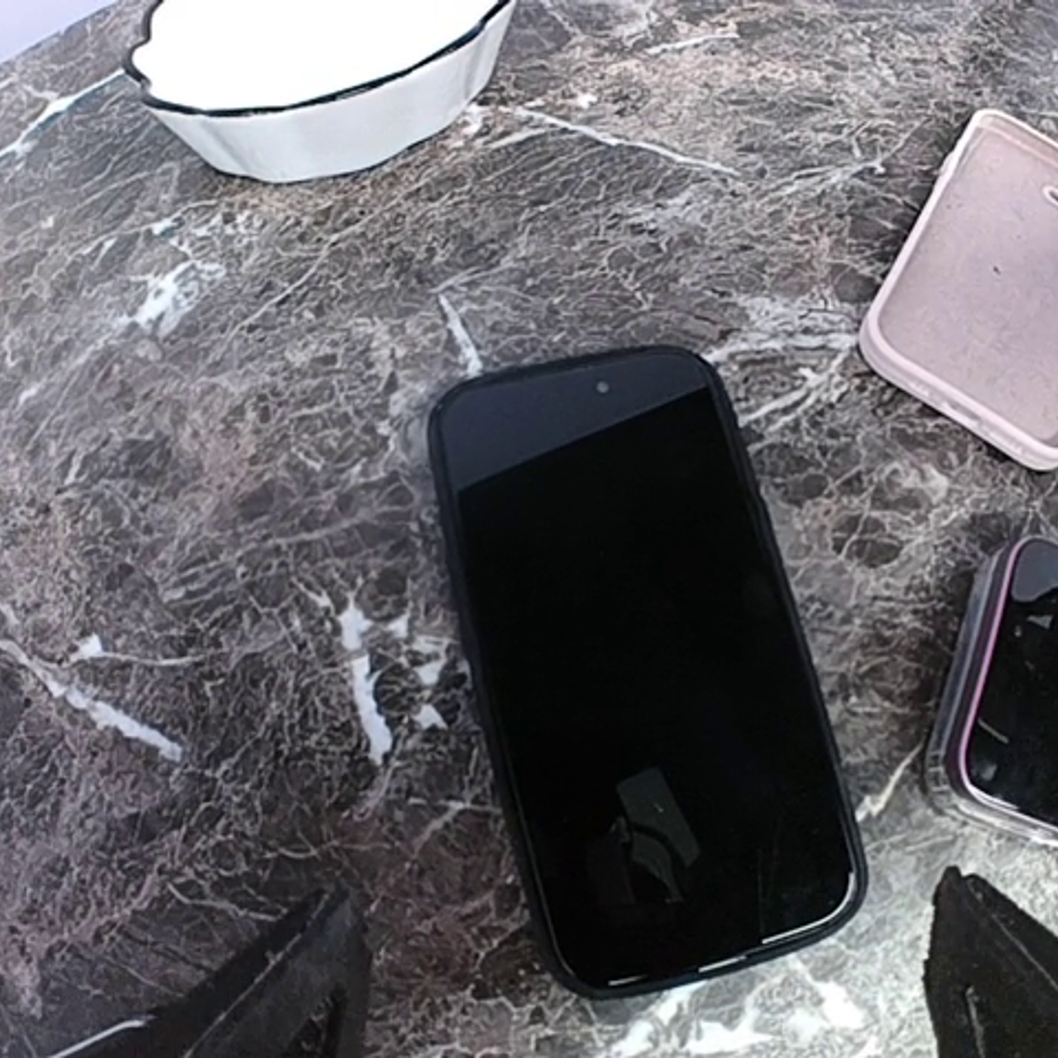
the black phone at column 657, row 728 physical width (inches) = 3
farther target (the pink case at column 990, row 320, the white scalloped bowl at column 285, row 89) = pink case
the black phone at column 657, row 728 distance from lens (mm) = 163
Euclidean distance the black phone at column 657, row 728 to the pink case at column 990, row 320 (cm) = 16
